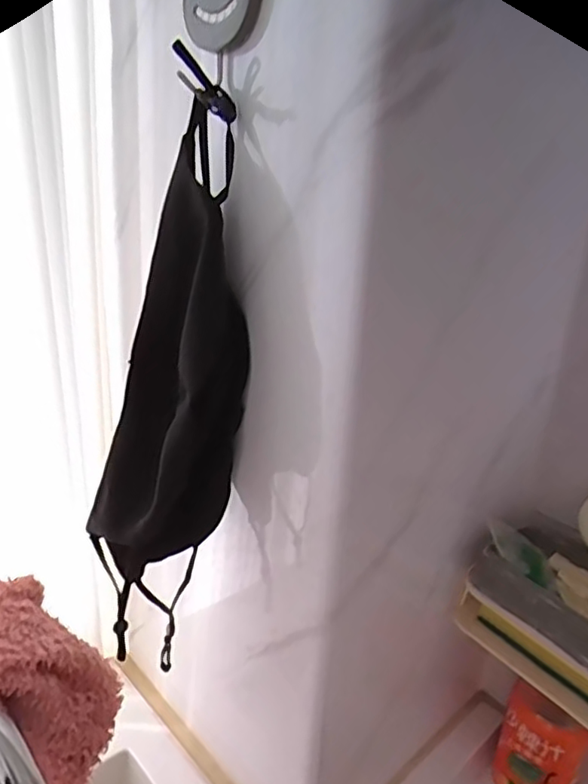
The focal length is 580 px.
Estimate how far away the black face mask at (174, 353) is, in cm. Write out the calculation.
Opposite edges: (226, 90), (123, 660)
Actual size ≈ 33.3 cm
Apparent size = √((226 − 123)² + (660 − 90)²) = 579 px
Distance from the camera = focal length × actual size ÷ apparent size = 580 × 33.3 ÷ 579 = 33.4 cm
